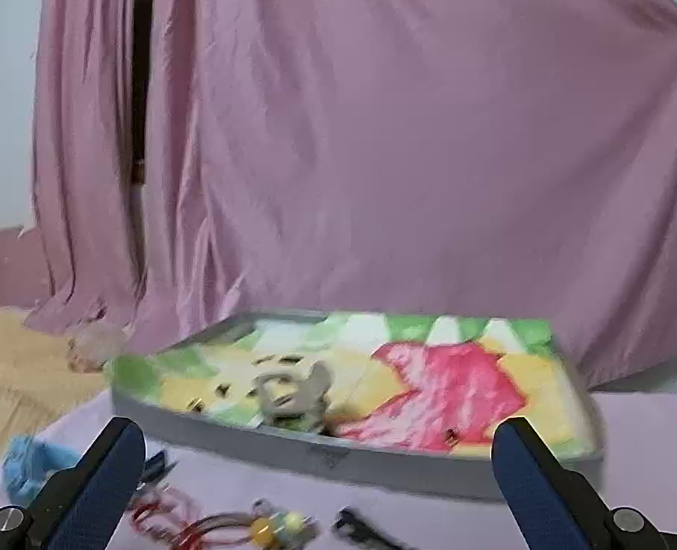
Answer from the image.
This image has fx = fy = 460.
- In terms of distance from the camera, does point (x=260, y=466) exceed point (x=328, y=207)? Return JSON.
- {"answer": false}
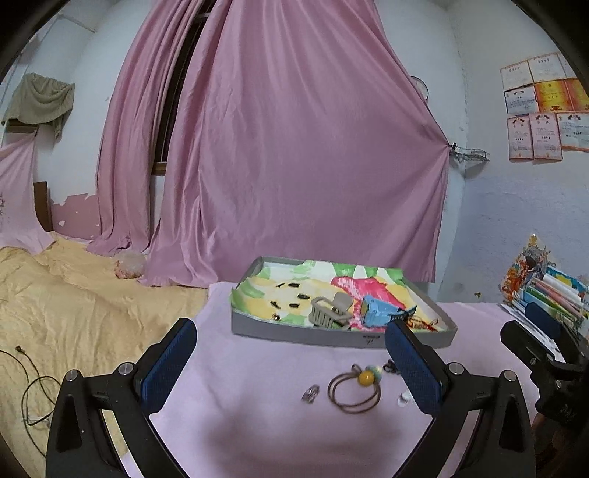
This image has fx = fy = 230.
- In terms of distance from the camera, does point (x=291, y=310) exceed point (x=179, y=420)? Return JSON.
- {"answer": true}
